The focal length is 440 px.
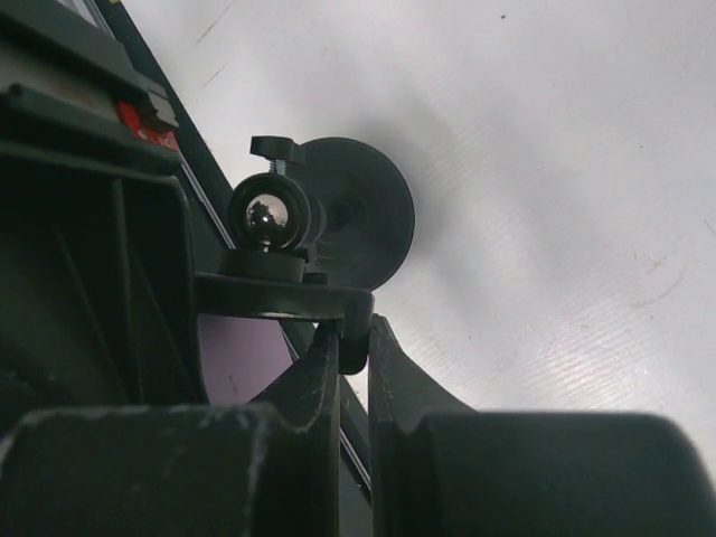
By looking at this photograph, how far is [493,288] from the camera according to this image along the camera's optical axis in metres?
0.317

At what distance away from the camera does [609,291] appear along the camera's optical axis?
29.0 cm

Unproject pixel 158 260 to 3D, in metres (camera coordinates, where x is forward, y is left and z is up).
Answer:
(0.104, 0.048, 0.003)

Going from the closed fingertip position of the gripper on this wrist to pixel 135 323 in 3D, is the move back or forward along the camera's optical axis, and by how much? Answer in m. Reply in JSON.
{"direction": "back", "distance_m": 0.055}

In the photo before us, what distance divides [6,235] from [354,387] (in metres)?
0.314

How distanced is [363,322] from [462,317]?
20.5 cm

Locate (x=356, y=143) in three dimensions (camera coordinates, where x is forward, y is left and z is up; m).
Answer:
(0.301, 0.002, 0.090)

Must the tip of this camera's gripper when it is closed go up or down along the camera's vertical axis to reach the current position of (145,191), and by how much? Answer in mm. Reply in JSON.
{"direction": "up", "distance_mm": 37}

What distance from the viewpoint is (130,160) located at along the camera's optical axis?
0.294 ft

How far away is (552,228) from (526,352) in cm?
8.9

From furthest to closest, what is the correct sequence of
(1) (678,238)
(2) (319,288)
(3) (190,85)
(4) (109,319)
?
1. (3) (190,85)
2. (1) (678,238)
3. (2) (319,288)
4. (4) (109,319)

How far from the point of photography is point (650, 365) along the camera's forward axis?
0.923ft

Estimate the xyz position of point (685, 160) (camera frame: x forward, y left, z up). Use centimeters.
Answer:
(27.4, -20.7, 7.2)

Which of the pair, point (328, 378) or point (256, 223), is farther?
point (256, 223)

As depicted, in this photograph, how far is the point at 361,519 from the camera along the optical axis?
355 millimetres

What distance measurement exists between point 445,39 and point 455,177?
0.347ft

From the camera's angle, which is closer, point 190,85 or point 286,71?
point 286,71

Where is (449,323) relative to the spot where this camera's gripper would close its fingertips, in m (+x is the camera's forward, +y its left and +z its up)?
(0.180, -0.069, -0.020)

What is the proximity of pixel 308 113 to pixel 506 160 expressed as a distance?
0.170 meters

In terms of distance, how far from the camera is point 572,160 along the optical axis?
29.8cm

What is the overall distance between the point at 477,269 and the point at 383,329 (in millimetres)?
207

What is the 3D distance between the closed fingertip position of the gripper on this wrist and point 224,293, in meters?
0.047

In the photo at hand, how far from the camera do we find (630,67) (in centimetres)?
28.5

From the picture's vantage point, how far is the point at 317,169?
0.299 metres

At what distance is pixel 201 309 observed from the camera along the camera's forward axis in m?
0.119

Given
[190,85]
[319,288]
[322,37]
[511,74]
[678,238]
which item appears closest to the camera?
[319,288]

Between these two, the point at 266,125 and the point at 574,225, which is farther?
the point at 266,125
